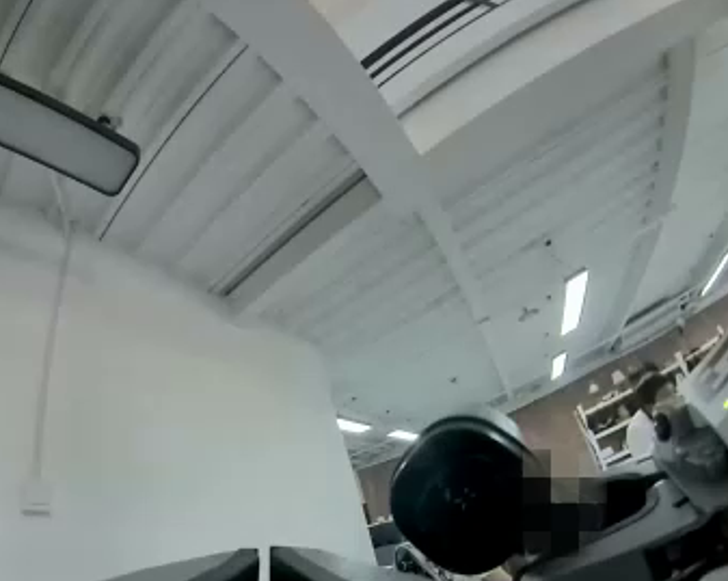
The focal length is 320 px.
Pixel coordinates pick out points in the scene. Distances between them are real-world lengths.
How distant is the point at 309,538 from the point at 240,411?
0.801 m

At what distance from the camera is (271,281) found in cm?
196.9

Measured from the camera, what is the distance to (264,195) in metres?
1.733

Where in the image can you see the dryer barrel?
(467, 489)

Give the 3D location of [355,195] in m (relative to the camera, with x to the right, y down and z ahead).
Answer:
(-0.037, -0.523, 1.877)

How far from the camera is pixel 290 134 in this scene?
5.115 feet

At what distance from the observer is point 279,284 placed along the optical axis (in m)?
1.959

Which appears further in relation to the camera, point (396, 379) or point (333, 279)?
point (396, 379)

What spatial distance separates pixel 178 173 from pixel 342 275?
1317 millimetres

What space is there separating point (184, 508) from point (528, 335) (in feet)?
14.715

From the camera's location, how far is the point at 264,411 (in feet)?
5.695

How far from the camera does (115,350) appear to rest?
110.5 centimetres

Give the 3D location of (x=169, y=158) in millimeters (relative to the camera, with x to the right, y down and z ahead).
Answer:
(-842, -663, 1365)

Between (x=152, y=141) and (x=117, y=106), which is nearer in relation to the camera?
(x=117, y=106)

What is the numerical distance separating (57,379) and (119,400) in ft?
0.854

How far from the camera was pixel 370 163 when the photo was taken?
163.7cm

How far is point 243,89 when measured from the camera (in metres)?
1.323

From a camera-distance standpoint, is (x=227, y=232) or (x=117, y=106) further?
(x=227, y=232)
